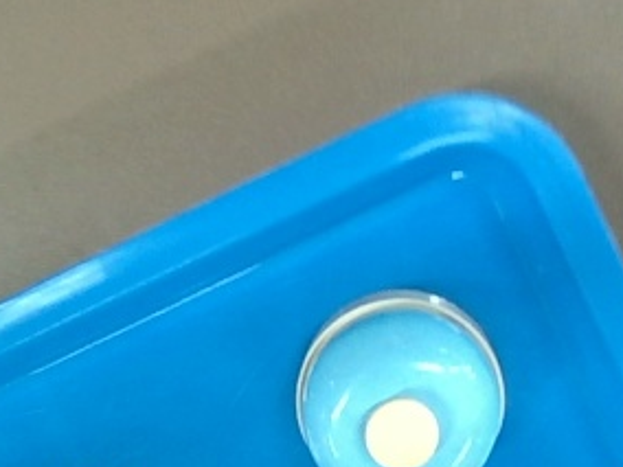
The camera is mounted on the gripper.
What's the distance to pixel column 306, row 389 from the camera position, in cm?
Maybe 24.7 centimetres.
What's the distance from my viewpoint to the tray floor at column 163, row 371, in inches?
Looks like 11.0 inches.
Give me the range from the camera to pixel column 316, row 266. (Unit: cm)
About 27.1 centimetres.
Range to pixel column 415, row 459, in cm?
Approximately 22.9 centimetres.
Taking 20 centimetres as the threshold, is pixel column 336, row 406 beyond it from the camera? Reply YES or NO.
YES
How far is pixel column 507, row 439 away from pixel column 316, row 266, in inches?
My estimate is 3.3 inches.
